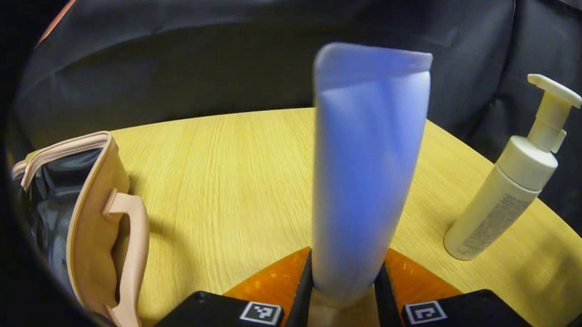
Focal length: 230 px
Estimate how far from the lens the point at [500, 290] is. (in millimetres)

The camera is 96 millimetres from the point at [500, 290].

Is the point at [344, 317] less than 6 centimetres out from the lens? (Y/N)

N

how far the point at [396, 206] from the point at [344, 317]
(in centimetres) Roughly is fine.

About 12 centimetres apart.

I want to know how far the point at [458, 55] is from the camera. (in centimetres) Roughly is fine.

That's 36 centimetres.

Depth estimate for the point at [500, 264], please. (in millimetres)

Roughly 121 millimetres.

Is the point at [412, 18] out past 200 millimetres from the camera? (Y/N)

Y

